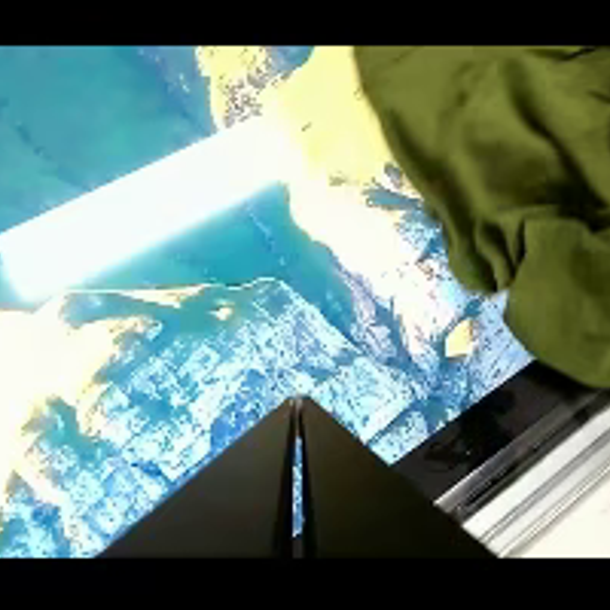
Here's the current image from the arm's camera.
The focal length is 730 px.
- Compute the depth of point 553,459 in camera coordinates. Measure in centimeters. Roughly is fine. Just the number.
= 53
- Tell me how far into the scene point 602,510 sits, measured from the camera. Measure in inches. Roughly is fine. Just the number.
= 21
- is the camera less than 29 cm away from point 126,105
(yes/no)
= No
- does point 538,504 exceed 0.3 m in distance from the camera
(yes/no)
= Yes
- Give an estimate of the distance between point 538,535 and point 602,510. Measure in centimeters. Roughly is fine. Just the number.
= 5
